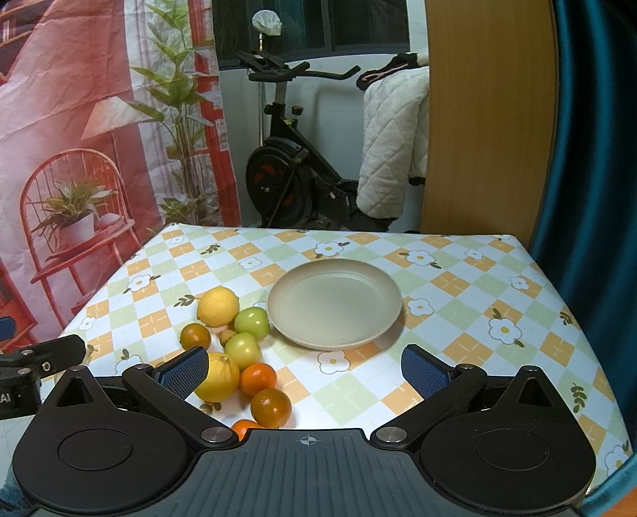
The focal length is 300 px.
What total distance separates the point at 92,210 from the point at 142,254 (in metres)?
0.437

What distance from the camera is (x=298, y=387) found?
341 mm

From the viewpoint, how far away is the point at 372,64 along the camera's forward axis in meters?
1.067

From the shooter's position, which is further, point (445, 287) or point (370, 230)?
point (370, 230)

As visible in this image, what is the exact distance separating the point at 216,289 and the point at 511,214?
67.4 cm

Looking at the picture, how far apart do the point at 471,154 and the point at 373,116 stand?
15.53 inches

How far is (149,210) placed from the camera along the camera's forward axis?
3.362 ft

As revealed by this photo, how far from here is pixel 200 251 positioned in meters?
0.630

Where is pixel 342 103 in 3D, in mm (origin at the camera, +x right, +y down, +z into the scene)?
(186, -885, 1313)

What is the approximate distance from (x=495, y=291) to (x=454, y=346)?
0.160 metres

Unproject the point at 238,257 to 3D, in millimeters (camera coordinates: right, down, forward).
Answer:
(-135, -42, 593)

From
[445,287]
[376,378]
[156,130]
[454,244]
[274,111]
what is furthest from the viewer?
[274,111]

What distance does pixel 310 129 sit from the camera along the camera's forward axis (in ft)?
4.925

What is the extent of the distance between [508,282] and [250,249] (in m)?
0.517

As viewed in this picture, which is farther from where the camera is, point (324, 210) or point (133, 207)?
point (324, 210)

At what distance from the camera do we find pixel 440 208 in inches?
28.01

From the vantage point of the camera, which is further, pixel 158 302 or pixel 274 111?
pixel 274 111

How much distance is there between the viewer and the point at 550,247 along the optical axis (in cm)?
51.4

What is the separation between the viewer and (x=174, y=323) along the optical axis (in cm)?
44.7

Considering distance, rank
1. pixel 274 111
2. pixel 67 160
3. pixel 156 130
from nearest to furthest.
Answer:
pixel 67 160
pixel 156 130
pixel 274 111

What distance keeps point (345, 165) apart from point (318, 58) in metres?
0.617

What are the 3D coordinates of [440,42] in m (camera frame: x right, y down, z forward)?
(0.307, -0.537, 0.464)

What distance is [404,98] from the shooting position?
2.371ft
